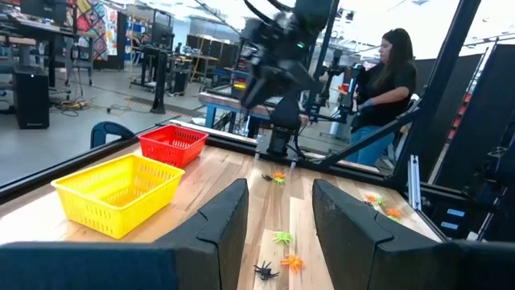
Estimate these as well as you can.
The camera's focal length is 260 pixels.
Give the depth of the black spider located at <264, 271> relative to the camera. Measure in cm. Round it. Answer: Approximately 35cm.
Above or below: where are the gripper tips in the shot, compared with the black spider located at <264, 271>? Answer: Above.
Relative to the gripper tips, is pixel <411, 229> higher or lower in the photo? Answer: Lower.
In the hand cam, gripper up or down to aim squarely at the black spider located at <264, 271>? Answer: Down.
